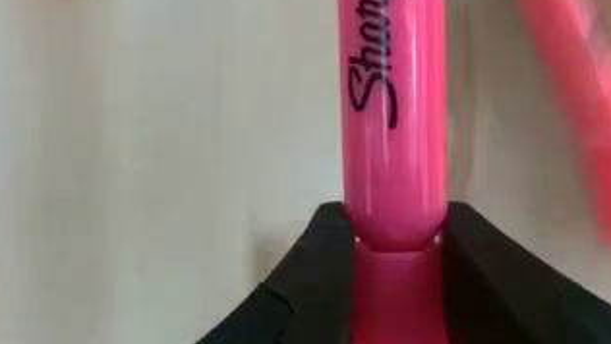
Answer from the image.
Does the camera see the spot at pixel [188, 294] from a shorter distance than the pink marker @ [391, 78]? Reply YES or NO.
Answer: NO
distance from camera to the spot at pixel [395, 10]? Reply in plain English.
Answer: Looks like 0.090 meters.
How far into the scene is the spot at pixel [4, 223], counting from the camera? Reply in plain English.
Answer: 0.209 meters from the camera.
Looking at this photo, what's the depth of the spot at pixel [74, 153]? Reply in plain English.
Answer: 0.204 meters.
Okay, how far behind the spot at pixel [356, 87] does the spot at pixel [263, 157] sit? Reply in plain English.
Answer: Looks like 0.094 meters.
Range to the spot at pixel [468, 323]? Reply in plain English.
Answer: 0.086 meters, roughly.
